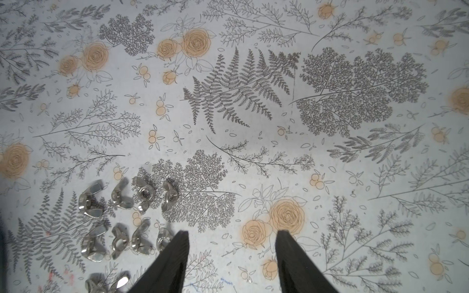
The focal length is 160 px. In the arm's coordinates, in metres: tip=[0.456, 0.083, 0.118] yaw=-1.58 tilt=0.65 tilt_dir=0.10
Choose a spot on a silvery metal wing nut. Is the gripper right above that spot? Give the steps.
Silvery metal wing nut: pixel (93, 213)
Going straight down, the gripper lands at: (239, 210)
Gap right in the image: about -0.175 m
Gap up in the image: about -0.007 m
Image right, in the arm's axes = (cos(yaw), sin(yaw)) = (cos(-1.58), sin(-1.58)) = (-0.009, -1.000)
Image up, in the arm's axes = (-sin(yaw), cos(yaw)) = (1.000, -0.009)
Move = gap right * image right + gap up * image up = -0.175 * (-0.009, -1.000) + (-0.007) * (1.000, -0.009) = (-0.005, 0.175) m
Goal = tip + move = (0.456, 0.083) + (-0.005, 0.175) = (0.451, 0.258) m
Length of the move = sqrt((-0.005)^2 + 0.175^2) = 0.175 m
Lined up (within 0.02 m)? 0.175 >= 0.02, so no
